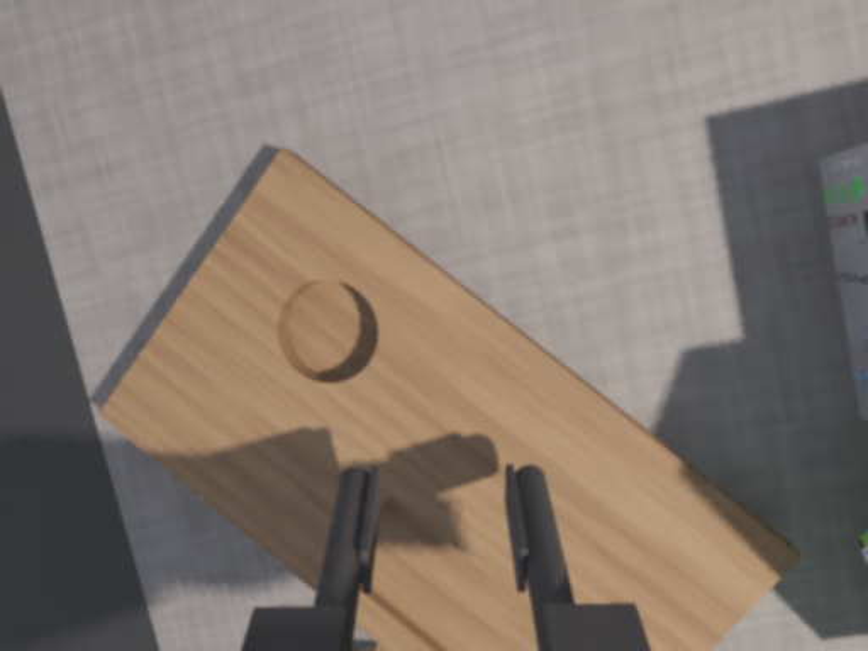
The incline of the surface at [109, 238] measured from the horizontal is 0°.
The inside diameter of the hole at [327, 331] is 32mm.
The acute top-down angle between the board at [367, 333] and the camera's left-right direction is 38°.
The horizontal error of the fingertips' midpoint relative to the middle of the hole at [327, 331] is 55mm.
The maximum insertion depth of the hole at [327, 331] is 11mm.
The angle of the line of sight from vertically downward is 10°.
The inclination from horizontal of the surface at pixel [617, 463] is 0°.
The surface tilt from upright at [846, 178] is 0°.
